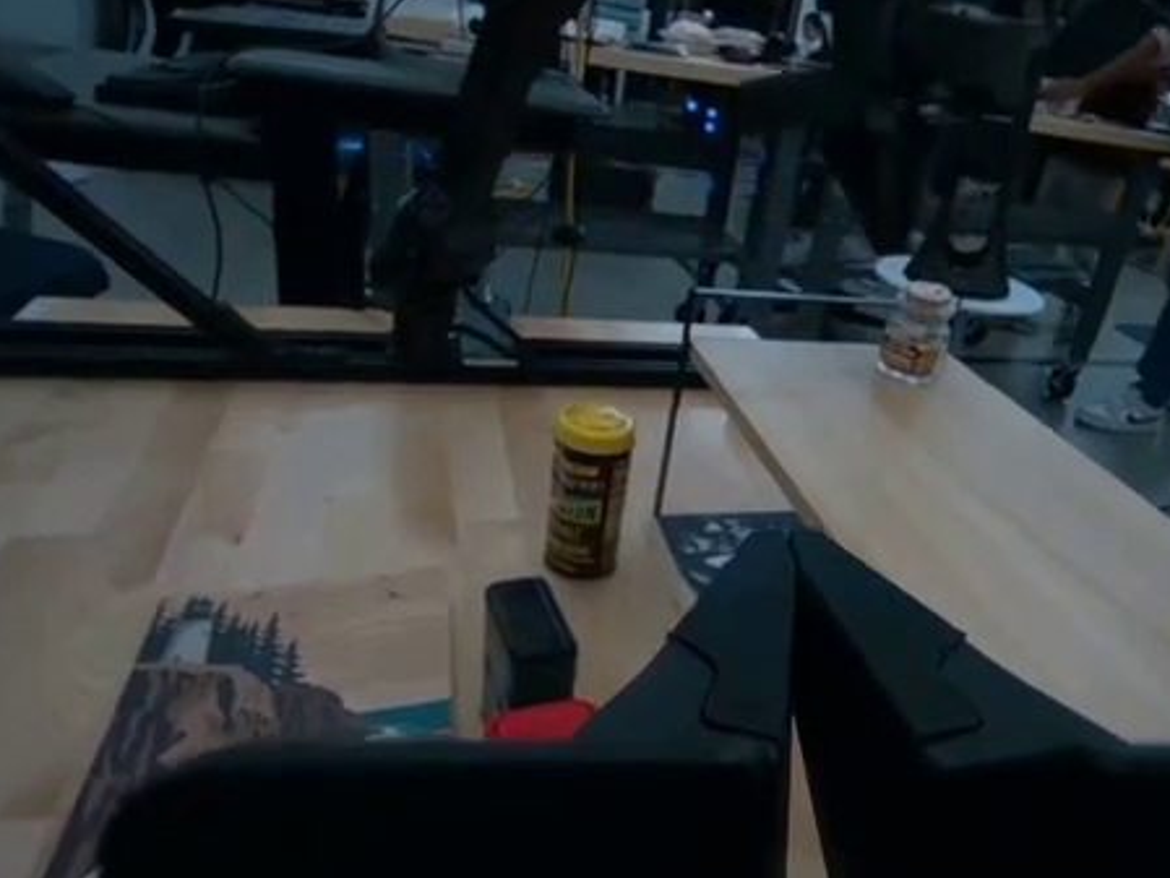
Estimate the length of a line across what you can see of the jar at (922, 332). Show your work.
Actual size ≈ 4.1 cm
Opposite edges: (889, 323), (949, 340)
Size in pixels = sqrt((949 - 889)^2 + (340 - 323)^2) = 62 px
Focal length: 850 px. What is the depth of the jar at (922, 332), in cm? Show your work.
Distance = focal length * actual size / size in pixels = 850 * 4.1 / 62 = 56.2 cm
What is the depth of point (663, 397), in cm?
82.4
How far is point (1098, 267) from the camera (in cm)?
314.8
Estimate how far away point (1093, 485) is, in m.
0.457
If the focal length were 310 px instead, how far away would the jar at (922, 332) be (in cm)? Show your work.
Distance = focal length * actual size / size in pixels = 310 * 4.1 / 62 = 20.5 cm
